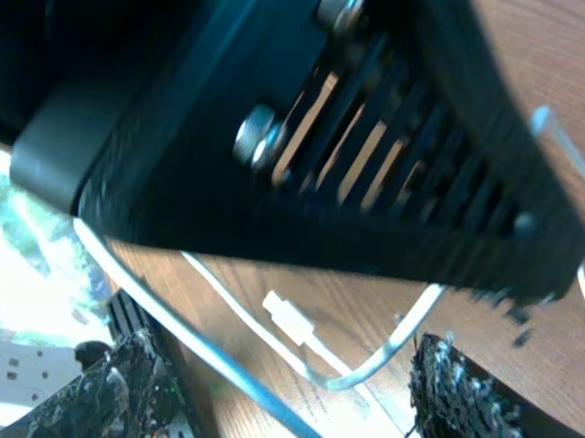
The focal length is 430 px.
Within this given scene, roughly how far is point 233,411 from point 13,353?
228 mm

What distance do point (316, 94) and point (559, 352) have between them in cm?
36.4

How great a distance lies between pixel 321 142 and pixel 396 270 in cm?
2.3

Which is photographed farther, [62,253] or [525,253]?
[62,253]

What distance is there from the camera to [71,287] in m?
1.00

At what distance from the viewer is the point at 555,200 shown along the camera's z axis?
73 millimetres

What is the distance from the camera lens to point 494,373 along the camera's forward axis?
13.78 inches

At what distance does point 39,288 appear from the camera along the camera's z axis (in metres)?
0.96

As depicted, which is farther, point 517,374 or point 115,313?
point 115,313

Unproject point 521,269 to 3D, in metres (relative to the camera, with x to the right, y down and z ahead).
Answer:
(0.038, 0.008, 0.073)

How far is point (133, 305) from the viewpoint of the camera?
0.58 meters

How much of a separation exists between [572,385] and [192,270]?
0.44 m

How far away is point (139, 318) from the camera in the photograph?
56.7 cm

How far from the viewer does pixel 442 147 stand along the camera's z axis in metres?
0.07

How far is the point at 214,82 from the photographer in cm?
4.7

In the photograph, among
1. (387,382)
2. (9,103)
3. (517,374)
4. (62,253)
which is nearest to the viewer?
(9,103)

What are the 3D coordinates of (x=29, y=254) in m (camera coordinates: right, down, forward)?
(-0.580, 0.079, 0.901)

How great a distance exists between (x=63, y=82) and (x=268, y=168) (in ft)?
0.09

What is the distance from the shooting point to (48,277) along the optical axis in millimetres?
956

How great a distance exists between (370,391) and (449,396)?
0.35 m

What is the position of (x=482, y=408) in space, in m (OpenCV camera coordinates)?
(0.030, 0.030, 0.067)

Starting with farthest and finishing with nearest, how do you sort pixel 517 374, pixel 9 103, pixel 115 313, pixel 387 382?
pixel 115 313
pixel 387 382
pixel 517 374
pixel 9 103
